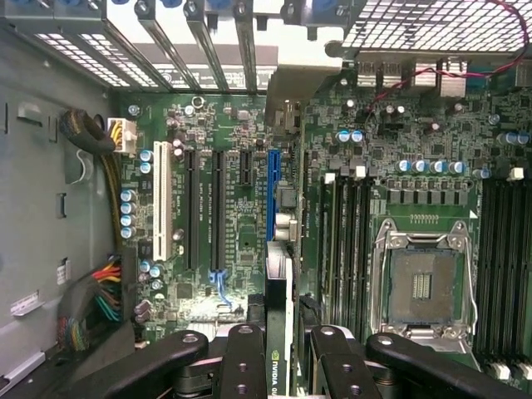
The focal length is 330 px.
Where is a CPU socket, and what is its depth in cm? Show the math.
Location: (421, 280)
Edges: (371, 284), (471, 287)
Apparent size = sqrt((471 - 371)^2 + (287 - 284)^2) = 100 px
True size: about 7.8 cm
Distance = focal length * true size / apparent size = 330 * 7.8 / 100 = 25.7 cm
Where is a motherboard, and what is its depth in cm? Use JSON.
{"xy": [412, 186], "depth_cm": 24.8}
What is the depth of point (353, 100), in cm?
24.3
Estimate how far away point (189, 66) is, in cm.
19.2
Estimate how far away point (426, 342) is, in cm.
24.5
